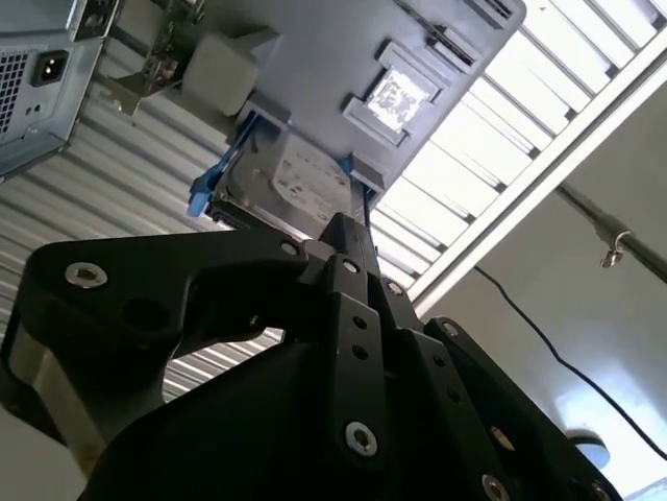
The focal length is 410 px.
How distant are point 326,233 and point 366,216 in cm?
15.6

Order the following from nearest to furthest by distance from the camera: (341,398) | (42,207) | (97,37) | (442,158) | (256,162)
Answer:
(341,398)
(256,162)
(97,37)
(442,158)
(42,207)

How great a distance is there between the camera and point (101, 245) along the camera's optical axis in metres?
0.079

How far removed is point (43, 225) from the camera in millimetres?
398

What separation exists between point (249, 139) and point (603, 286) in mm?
1423

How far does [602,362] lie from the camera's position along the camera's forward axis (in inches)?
61.44

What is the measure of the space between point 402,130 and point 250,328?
27.0cm

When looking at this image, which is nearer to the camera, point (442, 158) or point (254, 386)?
point (254, 386)

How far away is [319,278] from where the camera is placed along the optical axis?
11.2cm

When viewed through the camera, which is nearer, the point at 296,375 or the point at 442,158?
the point at 296,375

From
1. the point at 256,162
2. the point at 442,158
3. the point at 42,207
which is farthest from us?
the point at 42,207

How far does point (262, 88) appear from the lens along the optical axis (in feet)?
1.058

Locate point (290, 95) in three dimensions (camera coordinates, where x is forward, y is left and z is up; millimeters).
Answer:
(325, 34, 122)

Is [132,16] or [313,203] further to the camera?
[132,16]

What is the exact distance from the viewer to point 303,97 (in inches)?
12.85

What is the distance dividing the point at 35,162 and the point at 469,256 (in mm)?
385

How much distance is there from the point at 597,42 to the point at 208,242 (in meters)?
0.354

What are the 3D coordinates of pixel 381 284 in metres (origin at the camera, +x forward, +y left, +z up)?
(0.120, -0.014, -0.010)

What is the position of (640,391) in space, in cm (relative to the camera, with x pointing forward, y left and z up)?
(166.3, -125.4, -57.9)

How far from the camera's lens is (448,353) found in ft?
0.348

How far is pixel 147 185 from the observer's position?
375mm

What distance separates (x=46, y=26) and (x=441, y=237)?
0.338m

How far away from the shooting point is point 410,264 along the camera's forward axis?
1.374 ft
